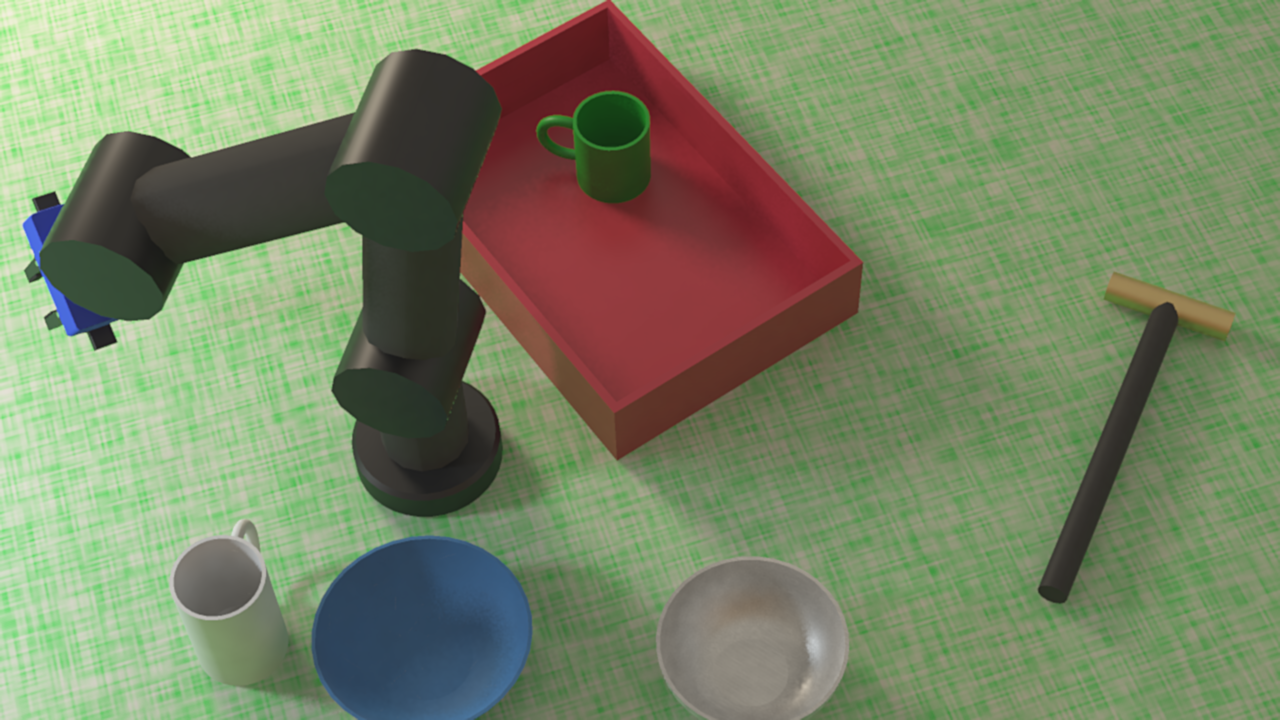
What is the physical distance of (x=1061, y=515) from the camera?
1.850m

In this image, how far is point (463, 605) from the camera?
180.4cm

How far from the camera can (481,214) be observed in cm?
203.6

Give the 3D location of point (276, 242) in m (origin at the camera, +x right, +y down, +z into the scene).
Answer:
(-0.330, -0.107, 2.027)

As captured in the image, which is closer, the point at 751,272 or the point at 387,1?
the point at 751,272

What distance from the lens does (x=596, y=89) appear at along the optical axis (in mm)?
2118

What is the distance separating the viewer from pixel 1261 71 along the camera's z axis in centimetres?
211.6

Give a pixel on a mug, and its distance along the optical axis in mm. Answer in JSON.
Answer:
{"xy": [606, 145], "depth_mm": 2073}

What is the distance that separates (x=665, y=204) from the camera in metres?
2.038

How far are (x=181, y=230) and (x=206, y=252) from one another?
0.027 metres

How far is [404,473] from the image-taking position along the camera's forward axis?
1846 millimetres

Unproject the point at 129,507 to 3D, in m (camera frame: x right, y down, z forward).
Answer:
(-0.429, 0.124, 1.874)

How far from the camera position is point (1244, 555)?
1.825m

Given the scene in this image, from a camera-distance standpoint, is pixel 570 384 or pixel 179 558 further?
pixel 570 384

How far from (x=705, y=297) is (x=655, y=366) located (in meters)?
0.086

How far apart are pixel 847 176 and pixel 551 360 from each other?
351 mm

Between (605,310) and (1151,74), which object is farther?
(1151,74)

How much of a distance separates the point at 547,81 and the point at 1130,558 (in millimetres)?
705
